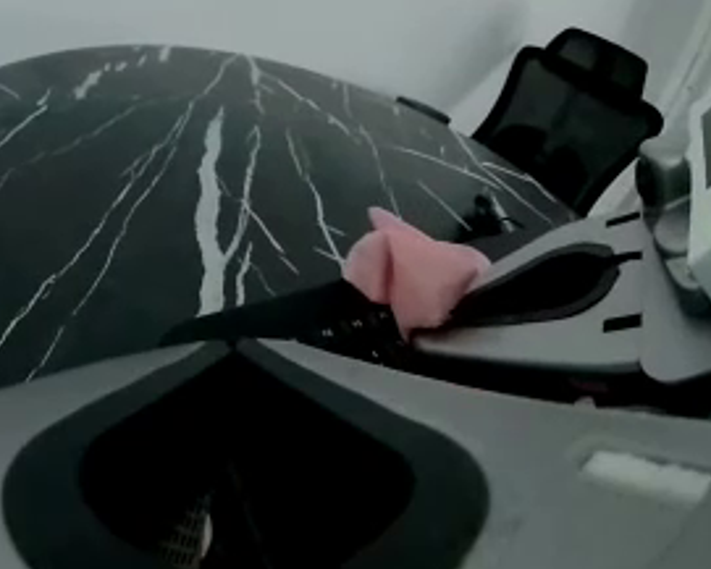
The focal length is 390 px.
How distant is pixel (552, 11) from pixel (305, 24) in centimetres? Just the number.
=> 101.6
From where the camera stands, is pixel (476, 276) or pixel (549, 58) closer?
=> pixel (476, 276)
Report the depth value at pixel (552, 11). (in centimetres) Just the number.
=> 120.5
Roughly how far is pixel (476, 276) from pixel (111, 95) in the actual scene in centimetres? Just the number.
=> 35.0
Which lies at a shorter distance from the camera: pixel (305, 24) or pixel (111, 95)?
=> pixel (111, 95)
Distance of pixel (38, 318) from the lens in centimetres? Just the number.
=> 15.4
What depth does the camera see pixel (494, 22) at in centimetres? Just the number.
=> 109.1
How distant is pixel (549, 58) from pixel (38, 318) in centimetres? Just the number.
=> 150.5
